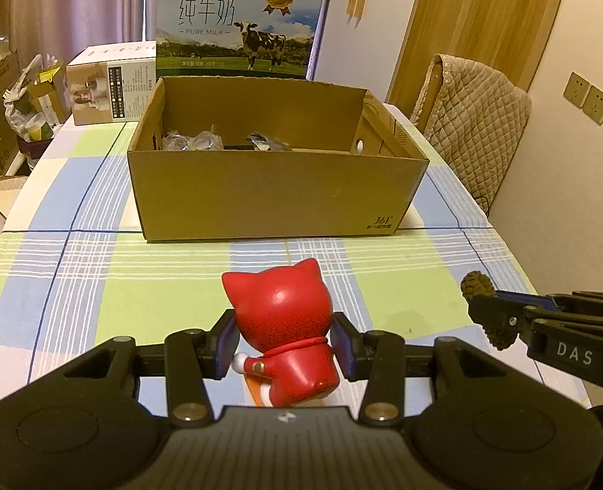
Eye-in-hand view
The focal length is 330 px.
the white product box depth value - 18.7 inches
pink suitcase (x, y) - not in frame
distance from camera to the padded chair - 32.0 inches
